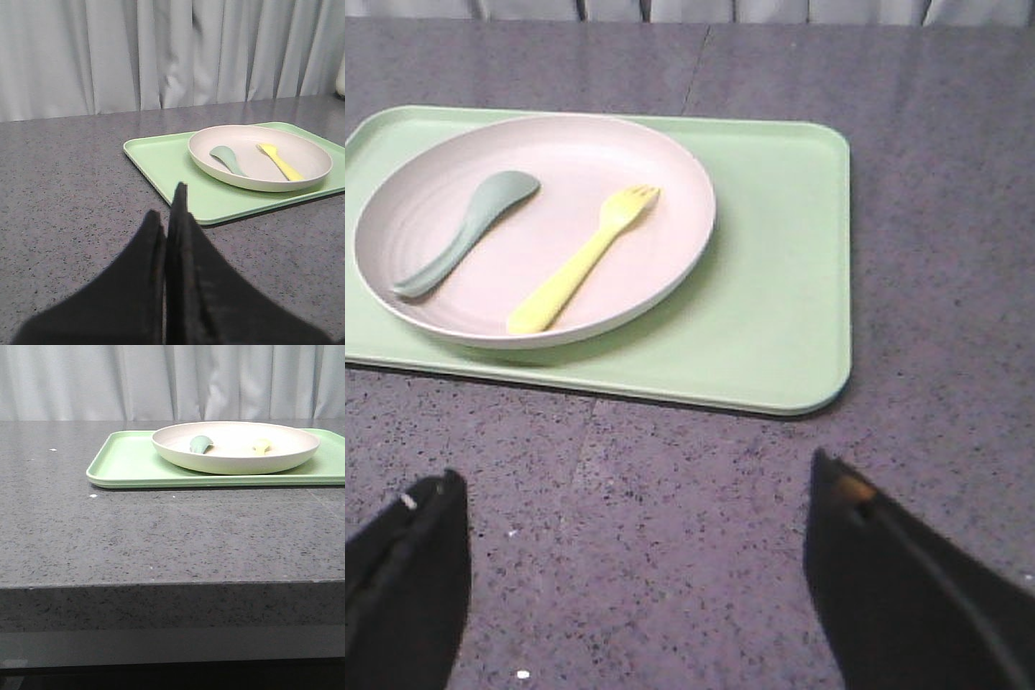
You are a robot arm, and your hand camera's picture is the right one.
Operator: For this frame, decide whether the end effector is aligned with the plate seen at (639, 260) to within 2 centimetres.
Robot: No.
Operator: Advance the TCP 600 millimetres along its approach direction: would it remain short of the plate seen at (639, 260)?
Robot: No.
